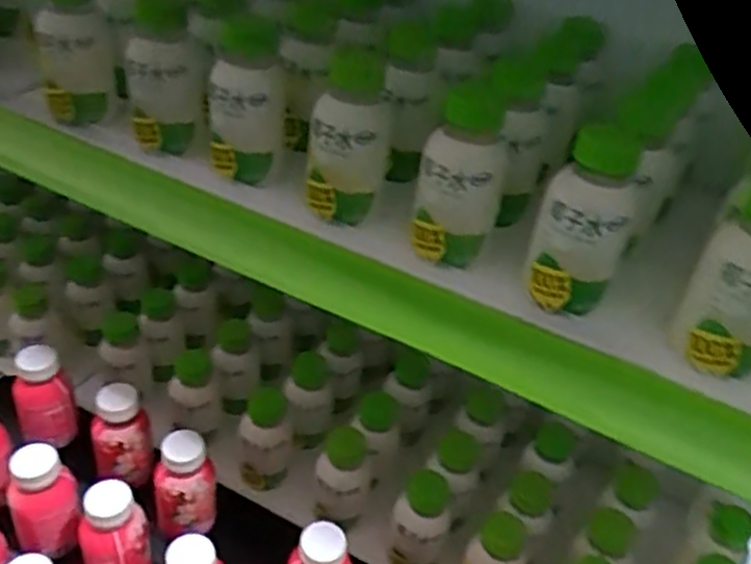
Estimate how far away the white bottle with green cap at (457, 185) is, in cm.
50.3
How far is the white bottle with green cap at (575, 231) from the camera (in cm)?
47.3
